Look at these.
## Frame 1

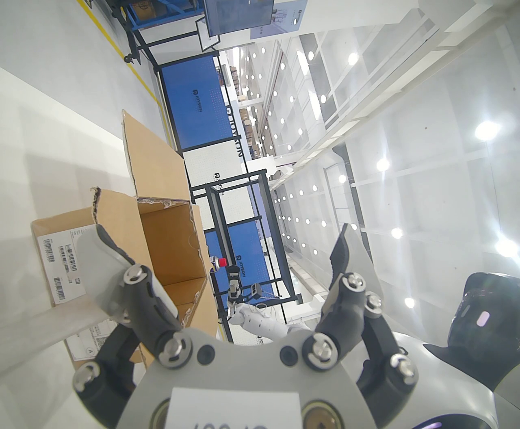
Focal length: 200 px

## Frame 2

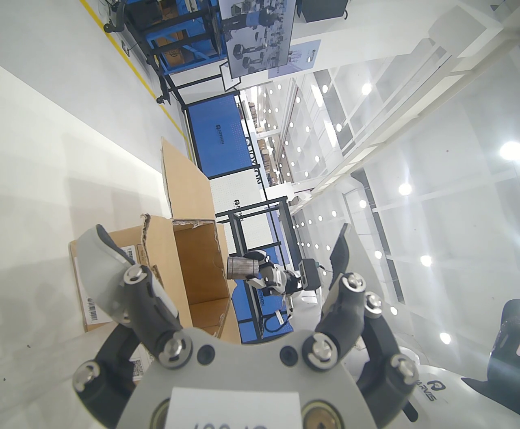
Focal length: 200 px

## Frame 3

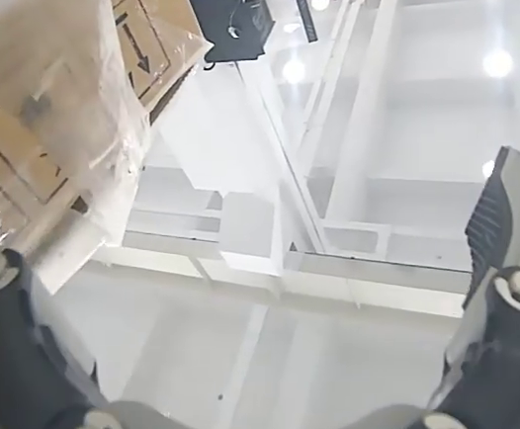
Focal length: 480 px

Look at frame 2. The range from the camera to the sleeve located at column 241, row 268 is 1.5ft.
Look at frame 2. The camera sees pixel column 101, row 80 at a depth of 4.6ft.
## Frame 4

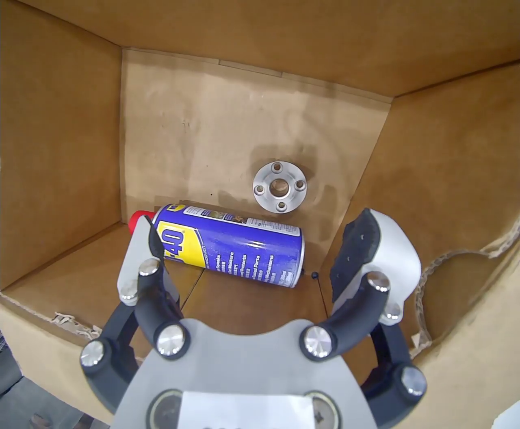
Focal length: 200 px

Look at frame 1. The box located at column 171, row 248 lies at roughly 1.8ft from the camera.
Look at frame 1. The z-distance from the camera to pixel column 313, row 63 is 16.4ft.
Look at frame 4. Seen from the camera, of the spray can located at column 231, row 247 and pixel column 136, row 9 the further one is the spray can located at column 231, row 247.
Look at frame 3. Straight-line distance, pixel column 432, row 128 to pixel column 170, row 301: 14.5ft.
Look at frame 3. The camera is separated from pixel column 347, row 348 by 22.2ft.
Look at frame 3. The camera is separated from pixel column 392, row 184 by 21.8ft.
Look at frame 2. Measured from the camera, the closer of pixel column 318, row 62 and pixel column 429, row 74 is pixel column 318, row 62.
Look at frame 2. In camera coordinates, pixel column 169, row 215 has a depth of 2.1ft.
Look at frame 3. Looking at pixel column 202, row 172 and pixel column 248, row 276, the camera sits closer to pixel column 202, row 172.
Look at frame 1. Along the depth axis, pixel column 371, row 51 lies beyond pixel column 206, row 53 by 2.7ft.
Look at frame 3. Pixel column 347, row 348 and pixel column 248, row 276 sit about 5.4ft from each other.
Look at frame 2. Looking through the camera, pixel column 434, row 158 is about 14.5ft away.
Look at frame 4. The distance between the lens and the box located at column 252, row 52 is 0.5ft.
